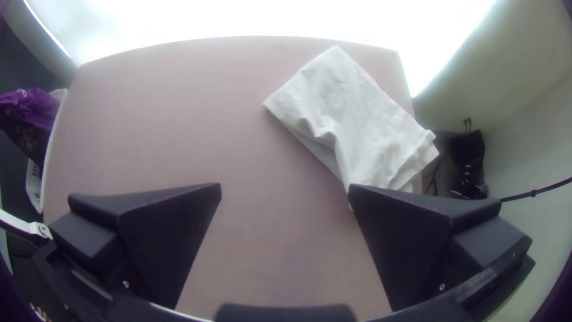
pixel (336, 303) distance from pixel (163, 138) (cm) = 48
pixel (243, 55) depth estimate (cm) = 45
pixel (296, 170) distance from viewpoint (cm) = 36
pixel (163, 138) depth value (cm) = 38
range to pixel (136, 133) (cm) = 39
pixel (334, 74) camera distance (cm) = 36
